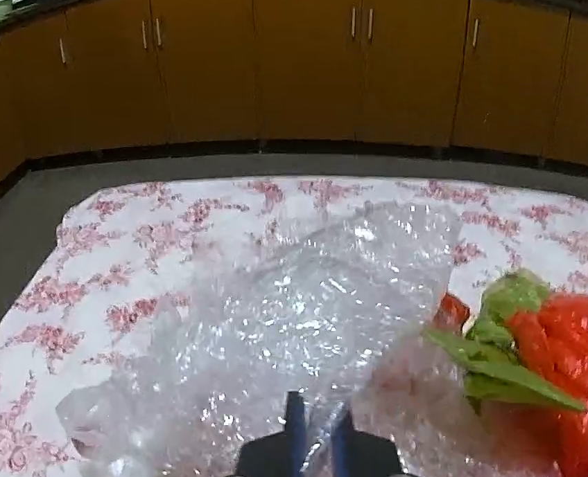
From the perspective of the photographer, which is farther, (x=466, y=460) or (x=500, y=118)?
(x=500, y=118)

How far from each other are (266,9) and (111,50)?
24.00 inches

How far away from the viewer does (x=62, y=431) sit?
0.20 m

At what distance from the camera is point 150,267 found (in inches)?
12.44

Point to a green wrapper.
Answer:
[508, 363]

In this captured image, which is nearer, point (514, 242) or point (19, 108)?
point (514, 242)

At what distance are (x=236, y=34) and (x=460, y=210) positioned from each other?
1.32m

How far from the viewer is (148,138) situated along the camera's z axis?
5.443ft

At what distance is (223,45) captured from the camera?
1.44m

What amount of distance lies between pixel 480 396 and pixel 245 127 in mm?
1596

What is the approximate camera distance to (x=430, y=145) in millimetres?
1608

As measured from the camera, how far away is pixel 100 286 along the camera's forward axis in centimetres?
30.1

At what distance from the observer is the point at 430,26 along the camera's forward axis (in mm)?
1343

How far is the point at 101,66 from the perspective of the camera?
58.33 inches

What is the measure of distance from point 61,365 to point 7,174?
71.14 inches

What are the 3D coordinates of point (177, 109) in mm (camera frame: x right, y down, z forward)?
(-455, -516, 1587)

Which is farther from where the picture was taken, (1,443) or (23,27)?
(23,27)

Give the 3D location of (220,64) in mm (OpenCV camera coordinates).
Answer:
(-275, -652, 1479)
